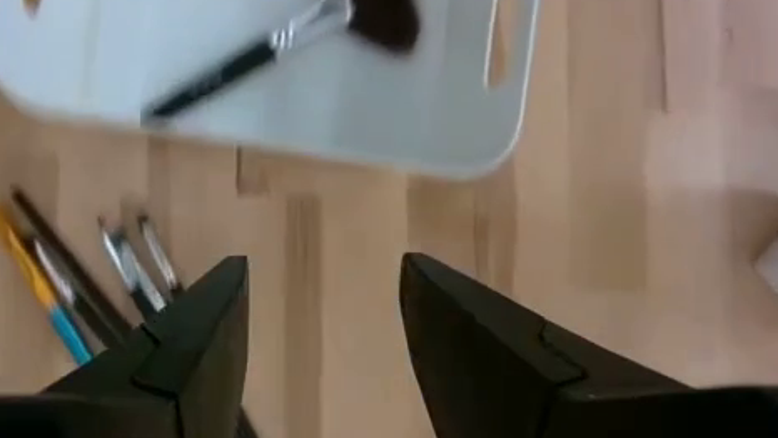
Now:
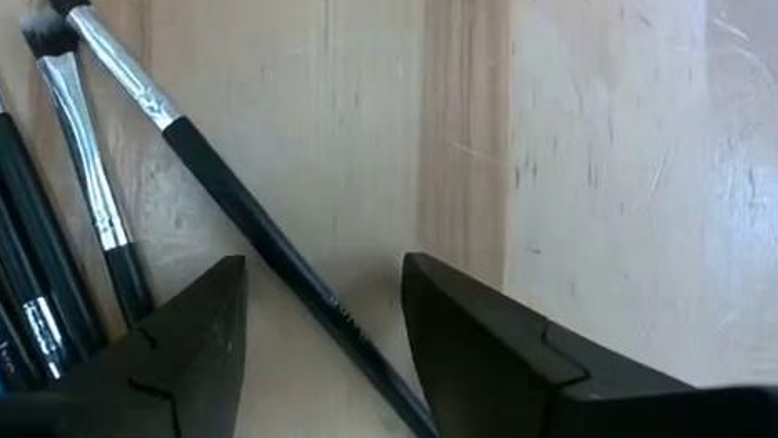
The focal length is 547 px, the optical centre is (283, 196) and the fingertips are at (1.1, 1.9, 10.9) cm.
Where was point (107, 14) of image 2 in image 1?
[152, 228]
